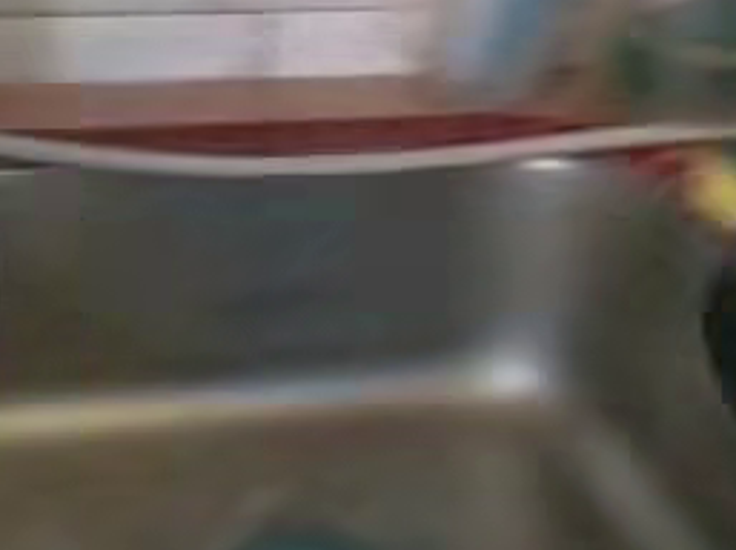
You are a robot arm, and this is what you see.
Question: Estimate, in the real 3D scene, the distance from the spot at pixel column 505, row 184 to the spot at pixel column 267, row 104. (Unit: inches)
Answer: Approximately 4.9 in.

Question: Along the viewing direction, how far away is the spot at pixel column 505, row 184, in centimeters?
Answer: Roughly 55.4 cm.

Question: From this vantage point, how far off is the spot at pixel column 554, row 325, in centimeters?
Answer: Its depth is about 58.0 cm.

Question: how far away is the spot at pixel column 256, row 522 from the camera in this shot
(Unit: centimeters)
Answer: The depth is 53.7 cm.

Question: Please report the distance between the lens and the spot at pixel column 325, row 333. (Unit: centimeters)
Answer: The spot at pixel column 325, row 333 sits about 58.3 cm away.

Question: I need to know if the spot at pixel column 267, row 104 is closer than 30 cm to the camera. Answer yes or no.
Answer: No

